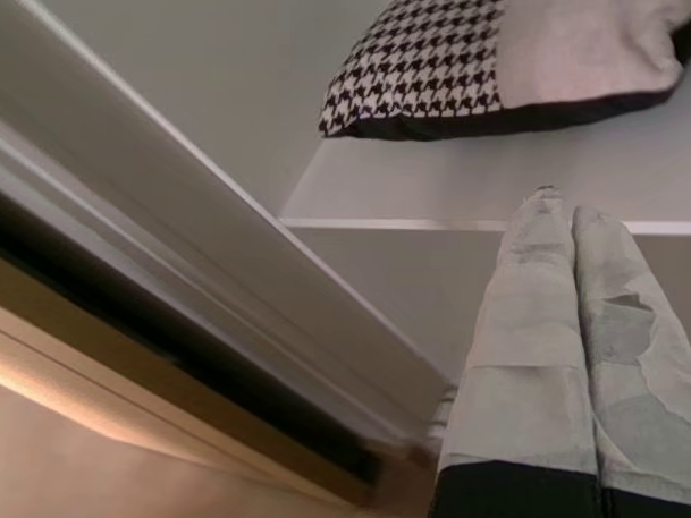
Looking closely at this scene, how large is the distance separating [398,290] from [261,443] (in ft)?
0.974

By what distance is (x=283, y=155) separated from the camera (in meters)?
0.911

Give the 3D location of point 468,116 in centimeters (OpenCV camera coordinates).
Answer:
(11.7, -13.5, 68.5)

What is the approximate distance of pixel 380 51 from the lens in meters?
0.745

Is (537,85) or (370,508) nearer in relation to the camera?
(537,85)

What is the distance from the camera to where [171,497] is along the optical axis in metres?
1.541

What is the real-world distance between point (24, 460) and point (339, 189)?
143.7cm

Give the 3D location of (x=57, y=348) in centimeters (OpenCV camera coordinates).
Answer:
(-33.4, 10.7, 95.9)

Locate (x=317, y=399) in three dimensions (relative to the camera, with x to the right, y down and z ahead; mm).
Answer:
(-37, 212, 1135)

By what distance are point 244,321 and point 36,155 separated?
31.0cm

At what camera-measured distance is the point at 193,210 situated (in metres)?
0.866

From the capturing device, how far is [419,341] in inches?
42.82

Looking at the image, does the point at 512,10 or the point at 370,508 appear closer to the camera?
the point at 512,10

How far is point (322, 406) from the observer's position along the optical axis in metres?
1.147

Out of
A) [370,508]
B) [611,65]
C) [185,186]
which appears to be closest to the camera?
[611,65]

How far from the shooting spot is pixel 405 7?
76.0cm

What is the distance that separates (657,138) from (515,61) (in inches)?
5.59

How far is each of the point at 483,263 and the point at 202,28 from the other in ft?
1.796

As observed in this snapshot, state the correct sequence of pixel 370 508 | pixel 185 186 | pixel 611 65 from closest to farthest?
pixel 611 65
pixel 185 186
pixel 370 508

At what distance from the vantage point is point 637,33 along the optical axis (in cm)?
53.8

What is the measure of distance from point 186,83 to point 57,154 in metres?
0.148

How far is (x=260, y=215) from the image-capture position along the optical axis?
0.916 m

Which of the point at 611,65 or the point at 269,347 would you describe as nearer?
the point at 611,65
